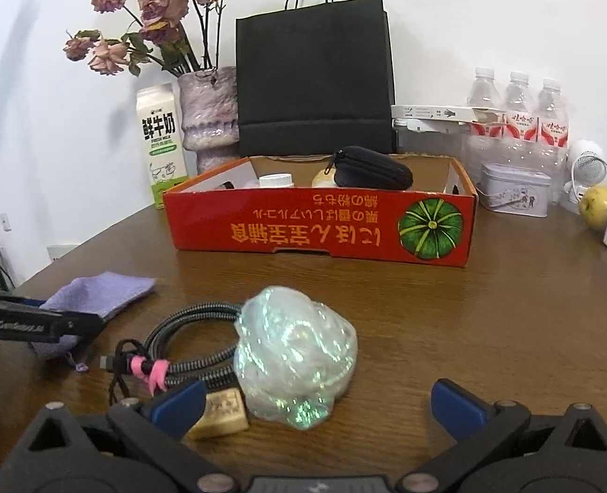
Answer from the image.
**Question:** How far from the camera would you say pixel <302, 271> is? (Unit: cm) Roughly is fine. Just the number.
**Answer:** 32

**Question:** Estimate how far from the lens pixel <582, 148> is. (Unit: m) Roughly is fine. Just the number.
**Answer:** 0.43

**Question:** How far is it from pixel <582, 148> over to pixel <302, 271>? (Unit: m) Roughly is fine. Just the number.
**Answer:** 0.52

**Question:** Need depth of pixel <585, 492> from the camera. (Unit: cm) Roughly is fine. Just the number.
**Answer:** 3

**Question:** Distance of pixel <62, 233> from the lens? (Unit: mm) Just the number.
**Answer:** 1009

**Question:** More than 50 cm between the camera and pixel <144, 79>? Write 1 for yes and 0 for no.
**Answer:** 1

